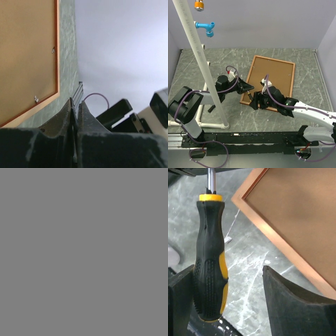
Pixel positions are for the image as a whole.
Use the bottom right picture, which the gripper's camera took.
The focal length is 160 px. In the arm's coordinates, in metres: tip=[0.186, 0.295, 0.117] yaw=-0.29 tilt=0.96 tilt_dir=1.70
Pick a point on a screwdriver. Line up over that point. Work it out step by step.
Screwdriver: pixel (211, 257)
Spot straight below the gripper: (230, 268)
Gap right in the image: about 0.007 m, ignoring height (the point only appears left of the landing spot because of the viewpoint)
Gap up in the image: about 0.014 m
Image right, in the arm's axes = (cos(yaw), sin(yaw)) = (cos(-0.29), sin(-0.29)) = (0.958, -0.286)
Image up, in the arm's axes = (-sin(yaw), cos(yaw)) = (0.286, 0.958)
Move = gap right * image right + gap up * image up = 0.007 * (0.958, -0.286) + 0.014 * (0.286, 0.958) = (0.011, 0.011) m
Target = tip + move = (0.186, 0.295) + (0.011, 0.011) = (0.197, 0.306) m
Distance to move = sqrt(0.011^2 + 0.011^2) = 0.016 m
Lined up already (within 0.02 m)? 0.016 < 0.02, so yes
